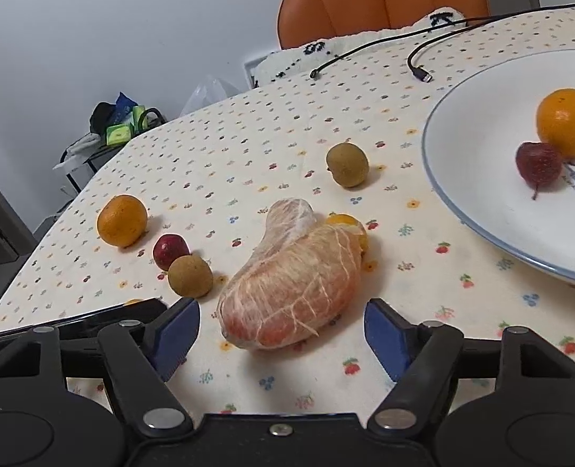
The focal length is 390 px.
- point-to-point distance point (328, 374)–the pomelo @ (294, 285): 4 centimeters
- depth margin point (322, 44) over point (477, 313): 59 centimeters
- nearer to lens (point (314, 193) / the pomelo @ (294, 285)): the pomelo @ (294, 285)
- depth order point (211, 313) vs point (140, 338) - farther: point (211, 313)
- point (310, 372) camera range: 16 centimeters
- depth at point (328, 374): 16 centimeters
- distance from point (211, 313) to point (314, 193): 10 centimeters
